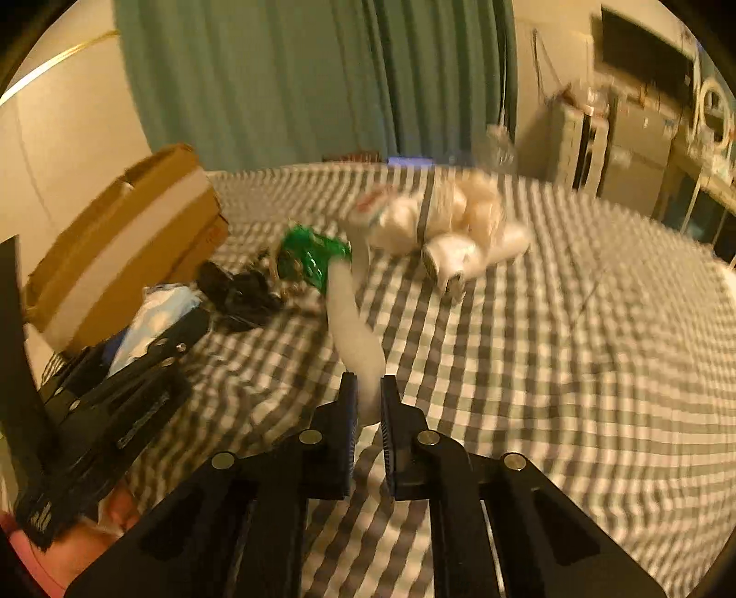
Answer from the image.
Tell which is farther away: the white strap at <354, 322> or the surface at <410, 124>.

surface at <410, 124>

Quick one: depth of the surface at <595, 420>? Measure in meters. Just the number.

0.129

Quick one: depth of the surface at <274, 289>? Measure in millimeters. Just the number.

241

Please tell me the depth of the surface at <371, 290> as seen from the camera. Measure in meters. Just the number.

0.237

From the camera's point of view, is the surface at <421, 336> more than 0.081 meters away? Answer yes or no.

yes

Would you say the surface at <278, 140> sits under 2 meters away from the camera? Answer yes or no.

yes

